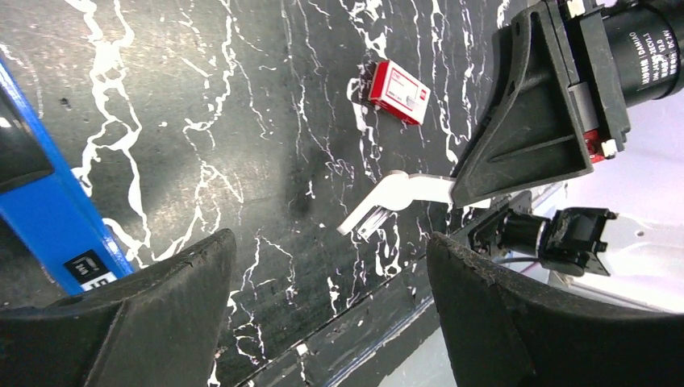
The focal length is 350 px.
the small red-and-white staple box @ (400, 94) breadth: 0.041 metres
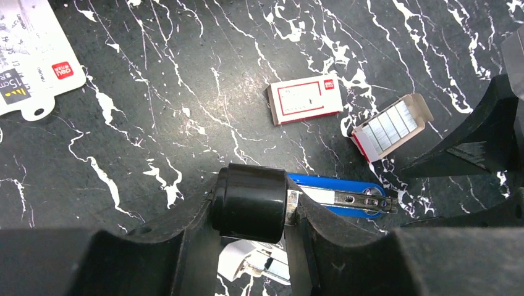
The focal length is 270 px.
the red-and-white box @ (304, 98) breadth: 0.037 metres
